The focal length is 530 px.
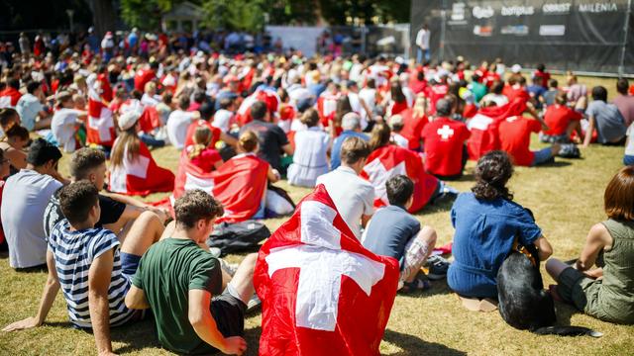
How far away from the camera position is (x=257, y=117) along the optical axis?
28.3 ft

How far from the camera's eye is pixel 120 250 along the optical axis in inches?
174

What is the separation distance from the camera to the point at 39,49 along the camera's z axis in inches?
1044

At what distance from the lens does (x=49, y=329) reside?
4.24m

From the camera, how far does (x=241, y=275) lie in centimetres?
384

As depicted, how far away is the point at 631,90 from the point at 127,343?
11577mm

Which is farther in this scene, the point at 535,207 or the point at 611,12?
the point at 611,12

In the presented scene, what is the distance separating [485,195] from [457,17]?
18.9 m

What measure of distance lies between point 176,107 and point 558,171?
8001 millimetres

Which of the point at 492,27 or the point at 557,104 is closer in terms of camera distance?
the point at 557,104

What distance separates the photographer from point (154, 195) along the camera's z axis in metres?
8.19

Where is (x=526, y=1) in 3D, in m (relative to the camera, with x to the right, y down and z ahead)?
(7.61, -6.42, 19.34)

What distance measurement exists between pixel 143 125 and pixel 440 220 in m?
7.75

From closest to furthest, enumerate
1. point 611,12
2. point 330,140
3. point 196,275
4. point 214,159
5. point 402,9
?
point 196,275
point 214,159
point 330,140
point 611,12
point 402,9

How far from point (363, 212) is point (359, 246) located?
6.20 ft

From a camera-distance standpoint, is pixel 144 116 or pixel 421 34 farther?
pixel 421 34

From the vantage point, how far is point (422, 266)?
5043 mm

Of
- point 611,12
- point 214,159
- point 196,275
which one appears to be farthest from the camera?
point 611,12

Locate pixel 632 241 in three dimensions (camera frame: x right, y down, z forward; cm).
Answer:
(234, 47, 396)

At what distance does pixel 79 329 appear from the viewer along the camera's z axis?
4242mm

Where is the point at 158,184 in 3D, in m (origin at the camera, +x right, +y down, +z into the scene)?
(-2.49, 0.10, 8.34)

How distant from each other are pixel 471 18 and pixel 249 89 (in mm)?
11306

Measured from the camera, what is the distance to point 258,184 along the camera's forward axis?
688cm
